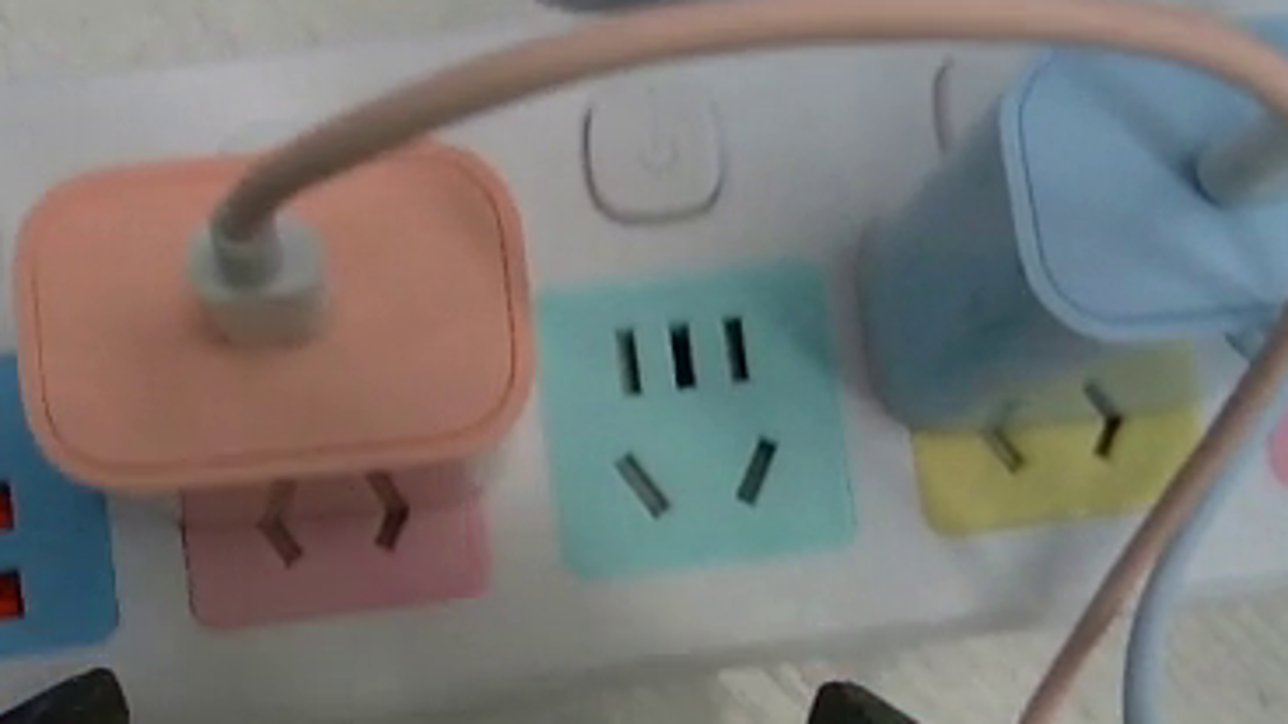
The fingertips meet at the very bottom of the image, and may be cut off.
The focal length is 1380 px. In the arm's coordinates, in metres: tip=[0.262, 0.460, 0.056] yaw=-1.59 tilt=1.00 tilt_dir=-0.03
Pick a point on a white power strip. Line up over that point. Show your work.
White power strip: pixel (827, 131)
Spot straight below the gripper: (464, 715)
Gap right in the image ≈ 0.041 m
Gap up in the image ≈ 0.068 m
Image right, in the arm's axes = (cos(yaw), sin(yaw)) = (cos(-1.59), sin(-1.59)) = (-0.019, -1.000)
Image up, in the arm's axes = (-sin(yaw), cos(yaw)) = (1.000, -0.019)
Move = gap right × image right + gap up × image up = 0.041 × (-0.019, -1.000) + 0.068 × (1.000, -0.019) = (0.067, -0.042) m
Target = tip + move = (0.262, 0.460) + (0.067, -0.042) = (0.329, 0.418) m
Length of the move = √(0.067² + (-0.042)²) = 0.079 m
Lined up already (within 0.02 m)? 0.079 ≥ 0.02, so no
